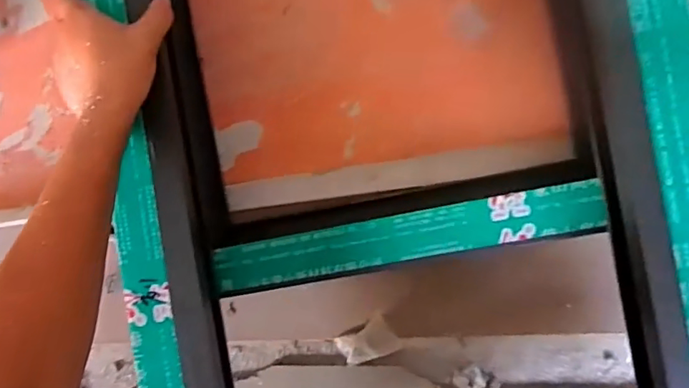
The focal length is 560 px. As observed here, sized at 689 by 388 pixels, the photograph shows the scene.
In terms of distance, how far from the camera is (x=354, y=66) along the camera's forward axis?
588mm

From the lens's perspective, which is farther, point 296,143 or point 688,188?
point 296,143

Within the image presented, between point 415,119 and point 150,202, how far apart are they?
27.7 cm

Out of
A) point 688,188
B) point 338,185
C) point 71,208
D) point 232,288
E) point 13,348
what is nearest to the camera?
point 13,348

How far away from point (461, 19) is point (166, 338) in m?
0.41

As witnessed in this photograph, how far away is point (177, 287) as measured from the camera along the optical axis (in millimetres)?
463

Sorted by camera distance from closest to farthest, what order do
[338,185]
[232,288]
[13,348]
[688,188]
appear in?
[13,348], [688,188], [232,288], [338,185]

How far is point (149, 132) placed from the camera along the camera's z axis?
0.46 meters

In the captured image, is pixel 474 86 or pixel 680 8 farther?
pixel 474 86

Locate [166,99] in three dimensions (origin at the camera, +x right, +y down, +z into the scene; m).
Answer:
(-0.158, -0.083, 0.472)

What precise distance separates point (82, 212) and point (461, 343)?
0.40 meters

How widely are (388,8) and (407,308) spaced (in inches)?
12.18

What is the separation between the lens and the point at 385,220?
516 millimetres

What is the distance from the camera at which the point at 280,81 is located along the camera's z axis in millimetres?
590

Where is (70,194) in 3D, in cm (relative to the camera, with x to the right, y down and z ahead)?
(-19.3, 0.0, 36.8)

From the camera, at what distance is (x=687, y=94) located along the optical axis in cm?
45.5

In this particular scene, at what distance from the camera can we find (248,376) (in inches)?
22.98

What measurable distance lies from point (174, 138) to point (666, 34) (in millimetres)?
393

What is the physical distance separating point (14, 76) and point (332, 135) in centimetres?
36.9

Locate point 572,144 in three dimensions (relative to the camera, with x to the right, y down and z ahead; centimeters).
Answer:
(21.4, -4.6, 57.1)

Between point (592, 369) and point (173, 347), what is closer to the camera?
point (173, 347)

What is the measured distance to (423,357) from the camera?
58.9 centimetres

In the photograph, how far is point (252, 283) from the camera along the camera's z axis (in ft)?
1.73
